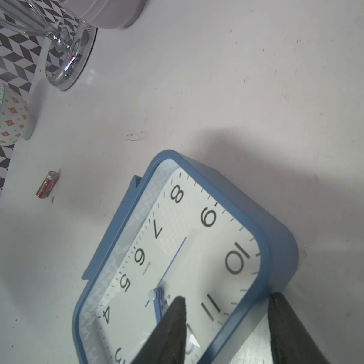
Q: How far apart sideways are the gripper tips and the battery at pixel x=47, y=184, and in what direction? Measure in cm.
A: It's 23.6 centimeters left.
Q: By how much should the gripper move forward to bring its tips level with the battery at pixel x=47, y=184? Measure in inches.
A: Roughly 8.0 inches.
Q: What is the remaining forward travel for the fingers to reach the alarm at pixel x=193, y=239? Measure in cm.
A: Close to 3.6 centimeters.
